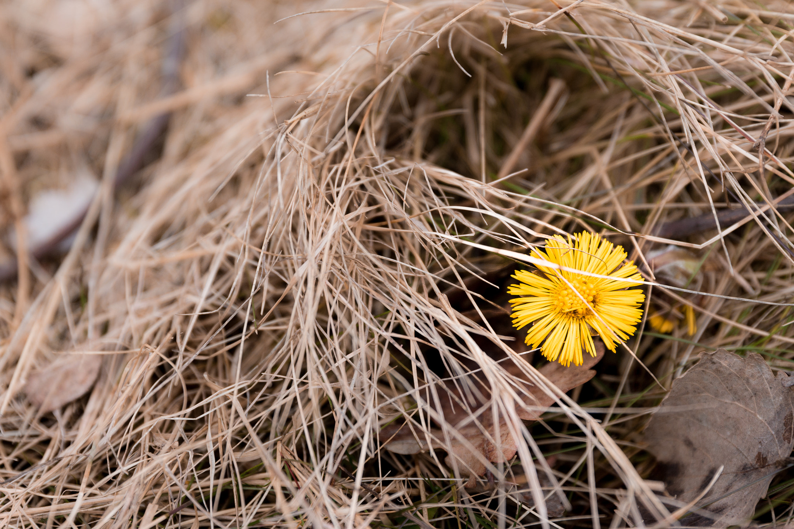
I want to know how far the withered leaf seen at 484,418 is from the camera. -> 11.6 cm
